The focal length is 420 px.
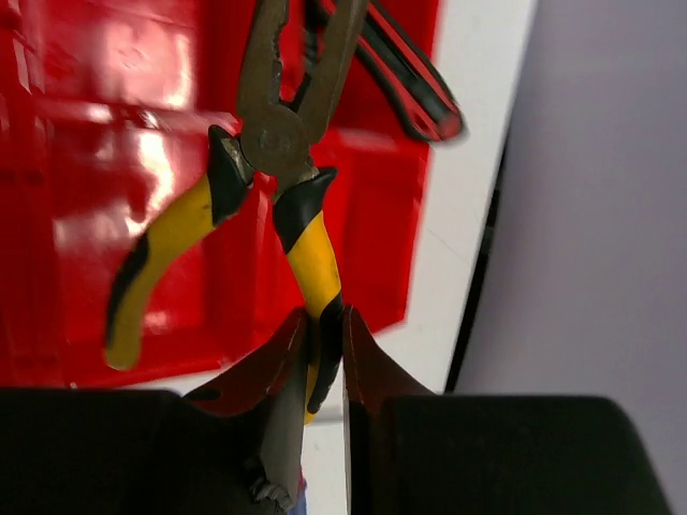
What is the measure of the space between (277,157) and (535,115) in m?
0.45

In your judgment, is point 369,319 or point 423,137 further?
point 369,319

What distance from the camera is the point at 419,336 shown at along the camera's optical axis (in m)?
0.48

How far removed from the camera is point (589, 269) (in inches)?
16.68

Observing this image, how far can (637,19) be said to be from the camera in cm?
38.3

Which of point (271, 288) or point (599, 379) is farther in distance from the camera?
point (599, 379)

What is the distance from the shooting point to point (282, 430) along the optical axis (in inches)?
2.73

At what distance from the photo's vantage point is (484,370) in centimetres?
53.3

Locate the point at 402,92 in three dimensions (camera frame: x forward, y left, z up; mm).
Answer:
(270, -37, 110)

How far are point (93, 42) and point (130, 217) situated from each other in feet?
0.34

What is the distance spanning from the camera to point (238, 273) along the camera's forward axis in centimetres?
27.2

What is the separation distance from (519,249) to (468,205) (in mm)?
92

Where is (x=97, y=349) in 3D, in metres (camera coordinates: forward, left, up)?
(0.275, 0.163, -0.056)

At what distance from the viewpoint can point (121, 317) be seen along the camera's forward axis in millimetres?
132

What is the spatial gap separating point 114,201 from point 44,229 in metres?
0.08

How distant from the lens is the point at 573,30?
1.405 feet

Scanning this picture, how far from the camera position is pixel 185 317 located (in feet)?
1.03

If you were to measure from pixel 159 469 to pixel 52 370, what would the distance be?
0.22m

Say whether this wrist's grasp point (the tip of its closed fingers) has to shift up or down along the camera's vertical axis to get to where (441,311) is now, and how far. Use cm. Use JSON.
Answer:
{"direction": "down", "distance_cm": 3.9}

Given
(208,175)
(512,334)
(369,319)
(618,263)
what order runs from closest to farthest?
1. (208,175)
2. (369,319)
3. (618,263)
4. (512,334)

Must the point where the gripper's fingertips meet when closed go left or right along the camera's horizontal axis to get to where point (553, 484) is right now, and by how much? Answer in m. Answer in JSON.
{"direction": "right", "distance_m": 0.021}

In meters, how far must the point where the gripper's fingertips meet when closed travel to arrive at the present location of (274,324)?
0.13

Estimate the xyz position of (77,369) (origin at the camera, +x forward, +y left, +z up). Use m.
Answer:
(0.254, 0.163, -0.065)

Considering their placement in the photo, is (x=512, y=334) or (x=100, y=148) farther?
(x=512, y=334)

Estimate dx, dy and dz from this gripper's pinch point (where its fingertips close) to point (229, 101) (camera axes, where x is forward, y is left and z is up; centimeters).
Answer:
(10.2, 6.3, 11.4)

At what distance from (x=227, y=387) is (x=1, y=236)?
0.17 m

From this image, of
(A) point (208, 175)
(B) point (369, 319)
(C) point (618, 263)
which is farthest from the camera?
(C) point (618, 263)
